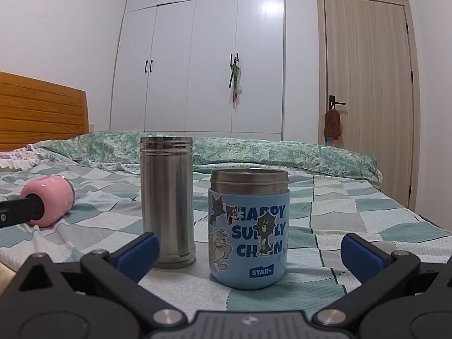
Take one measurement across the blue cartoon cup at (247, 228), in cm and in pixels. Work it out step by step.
True size ≈ 7.6 cm
Edges: (207, 228), (288, 228)
Size in the image = 288 − 207 = 81 px
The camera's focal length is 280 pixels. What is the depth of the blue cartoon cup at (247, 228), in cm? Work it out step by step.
Distance from the camera = focal length × true size ÷ size in the image = 280 × 7.6 ÷ 81 = 26.3 cm
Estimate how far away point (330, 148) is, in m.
1.233
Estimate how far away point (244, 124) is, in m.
2.339
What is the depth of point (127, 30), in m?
2.479
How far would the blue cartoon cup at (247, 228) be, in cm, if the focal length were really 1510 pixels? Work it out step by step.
Distance from the camera = focal length × true size ÷ size in the image = 1510 × 7.6 ÷ 81 = 141.7 cm
